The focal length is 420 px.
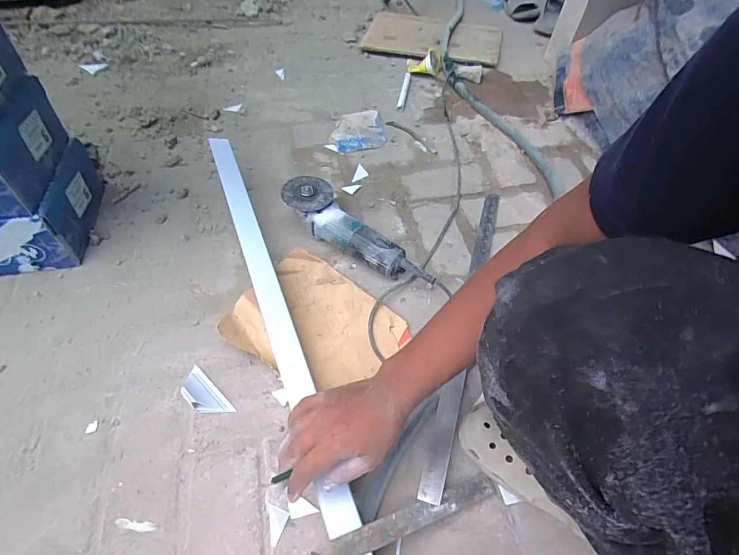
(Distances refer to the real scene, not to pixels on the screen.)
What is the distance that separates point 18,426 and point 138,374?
17.3cm

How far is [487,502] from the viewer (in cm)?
55.8

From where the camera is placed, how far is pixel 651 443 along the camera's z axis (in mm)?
191

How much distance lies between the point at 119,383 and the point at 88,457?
112mm

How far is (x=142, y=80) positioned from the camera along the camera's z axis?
116.3cm

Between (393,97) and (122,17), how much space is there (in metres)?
0.953

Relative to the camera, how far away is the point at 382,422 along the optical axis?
0.445m

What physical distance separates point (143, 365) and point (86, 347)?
0.115m

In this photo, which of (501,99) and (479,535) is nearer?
(479,535)

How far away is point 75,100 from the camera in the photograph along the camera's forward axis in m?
1.091

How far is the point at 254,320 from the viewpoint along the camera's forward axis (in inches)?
27.63

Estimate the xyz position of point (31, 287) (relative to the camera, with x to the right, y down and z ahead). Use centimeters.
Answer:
(-61.9, 1.7, 77.3)

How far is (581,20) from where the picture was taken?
110.0 centimetres

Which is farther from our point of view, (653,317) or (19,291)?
(19,291)

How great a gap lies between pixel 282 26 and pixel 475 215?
96.3 centimetres

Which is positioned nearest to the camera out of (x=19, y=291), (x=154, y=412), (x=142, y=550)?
(x=142, y=550)

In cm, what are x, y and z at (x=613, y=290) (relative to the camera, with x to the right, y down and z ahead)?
(12.0, 0.6, 20.7)

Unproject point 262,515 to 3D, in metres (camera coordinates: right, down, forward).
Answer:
(-0.141, 0.313, 0.555)

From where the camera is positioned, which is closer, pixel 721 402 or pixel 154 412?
pixel 721 402

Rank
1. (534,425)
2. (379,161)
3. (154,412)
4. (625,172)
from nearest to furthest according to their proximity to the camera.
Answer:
(534,425), (625,172), (154,412), (379,161)

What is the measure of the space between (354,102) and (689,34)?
2.306 feet

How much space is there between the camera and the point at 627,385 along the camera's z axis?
192 millimetres

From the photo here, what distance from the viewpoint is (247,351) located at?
2.218 feet
